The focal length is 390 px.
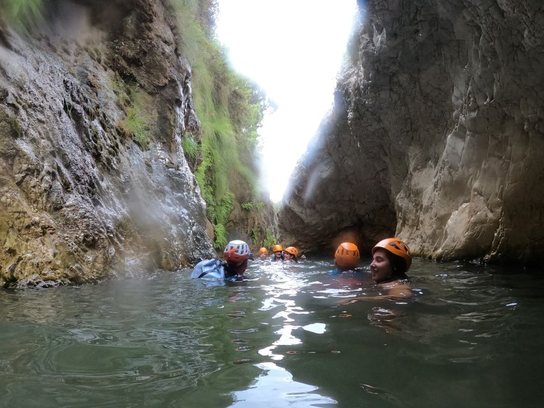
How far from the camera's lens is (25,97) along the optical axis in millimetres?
5145

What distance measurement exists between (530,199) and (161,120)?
7.60 metres

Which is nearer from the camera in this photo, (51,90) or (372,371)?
(372,371)

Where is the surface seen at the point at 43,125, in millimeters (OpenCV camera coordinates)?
(-3079, -1050, 5195)

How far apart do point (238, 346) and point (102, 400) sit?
82cm

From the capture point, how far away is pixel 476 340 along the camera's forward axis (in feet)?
6.57

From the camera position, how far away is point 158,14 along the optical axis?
31.4 feet

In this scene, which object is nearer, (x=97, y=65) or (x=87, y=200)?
(x=87, y=200)

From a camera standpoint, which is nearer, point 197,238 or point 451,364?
point 451,364

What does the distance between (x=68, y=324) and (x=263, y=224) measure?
19.7 meters

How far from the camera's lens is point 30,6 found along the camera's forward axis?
20.0 feet

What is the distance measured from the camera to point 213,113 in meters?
15.3

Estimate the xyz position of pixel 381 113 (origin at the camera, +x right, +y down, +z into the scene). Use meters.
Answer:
(2.59, -2.14, 9.18)

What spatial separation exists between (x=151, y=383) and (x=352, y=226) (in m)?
13.4

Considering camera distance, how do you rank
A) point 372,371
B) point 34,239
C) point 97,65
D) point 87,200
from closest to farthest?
1. point 372,371
2. point 34,239
3. point 87,200
4. point 97,65

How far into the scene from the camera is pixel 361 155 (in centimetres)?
1132

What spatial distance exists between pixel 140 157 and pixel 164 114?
170 cm

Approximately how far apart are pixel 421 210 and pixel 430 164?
109 cm

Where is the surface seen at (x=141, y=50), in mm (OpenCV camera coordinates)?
(-3041, -3585, 9031)

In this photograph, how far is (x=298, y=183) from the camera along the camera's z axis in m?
13.9

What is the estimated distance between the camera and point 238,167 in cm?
1811

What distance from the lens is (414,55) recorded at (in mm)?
7453

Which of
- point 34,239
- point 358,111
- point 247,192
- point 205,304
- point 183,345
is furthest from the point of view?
point 247,192
